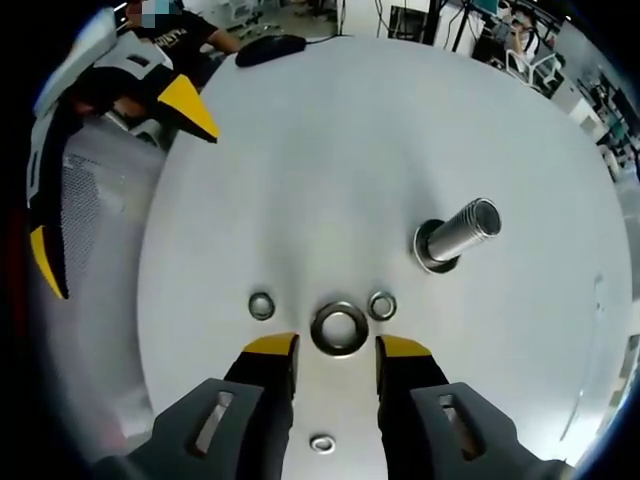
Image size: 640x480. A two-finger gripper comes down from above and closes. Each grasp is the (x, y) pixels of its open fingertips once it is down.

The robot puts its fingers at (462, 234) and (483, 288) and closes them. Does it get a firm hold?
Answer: No

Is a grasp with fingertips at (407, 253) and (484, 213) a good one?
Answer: Yes

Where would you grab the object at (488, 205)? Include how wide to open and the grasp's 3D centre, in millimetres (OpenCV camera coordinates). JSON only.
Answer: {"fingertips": [[413, 210], [486, 268]], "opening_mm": 54, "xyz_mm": [66, -2, 98]}

